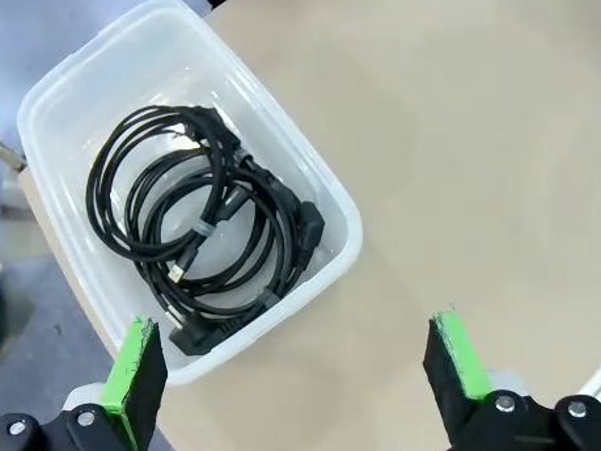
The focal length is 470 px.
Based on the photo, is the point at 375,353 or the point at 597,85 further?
the point at 597,85

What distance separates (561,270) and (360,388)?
0.224 metres

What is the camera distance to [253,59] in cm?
52.3

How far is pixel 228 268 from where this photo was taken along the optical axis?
1.416 feet

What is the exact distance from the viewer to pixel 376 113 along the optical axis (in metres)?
0.484

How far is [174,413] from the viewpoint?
430mm

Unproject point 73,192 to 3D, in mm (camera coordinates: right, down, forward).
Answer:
(-224, -31, 433)

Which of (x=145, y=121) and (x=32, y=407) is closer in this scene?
(x=145, y=121)

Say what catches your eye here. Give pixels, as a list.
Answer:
- clear bin [310, 176]

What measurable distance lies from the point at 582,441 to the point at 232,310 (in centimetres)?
35.6

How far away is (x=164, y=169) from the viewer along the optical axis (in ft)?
1.529

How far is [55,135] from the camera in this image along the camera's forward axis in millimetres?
455

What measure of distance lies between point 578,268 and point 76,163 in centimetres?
53.6

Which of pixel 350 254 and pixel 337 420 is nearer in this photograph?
pixel 350 254

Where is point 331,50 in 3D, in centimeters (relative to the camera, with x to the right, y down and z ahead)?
(3.6, -19.7, 51.2)

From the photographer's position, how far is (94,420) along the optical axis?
3.55 inches

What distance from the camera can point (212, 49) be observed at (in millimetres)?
408

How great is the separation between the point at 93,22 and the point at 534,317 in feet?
6.450
